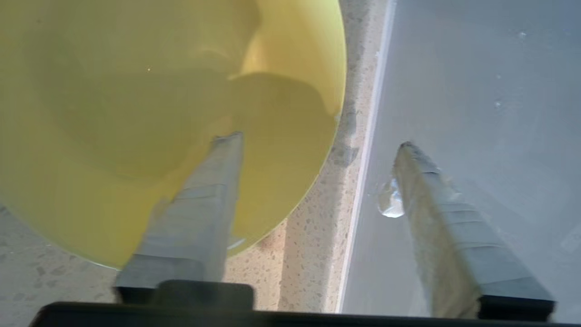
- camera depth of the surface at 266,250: 20.9 cm.
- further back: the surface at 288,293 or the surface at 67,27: The surface at 288,293.
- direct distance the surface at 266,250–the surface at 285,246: 1.8 cm.
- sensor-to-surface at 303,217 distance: 21.0 cm.
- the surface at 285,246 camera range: 22.1 cm.
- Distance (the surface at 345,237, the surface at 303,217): 3.4 cm.
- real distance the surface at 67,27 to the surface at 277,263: 18.4 cm.
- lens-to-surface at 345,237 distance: 21.1 cm.
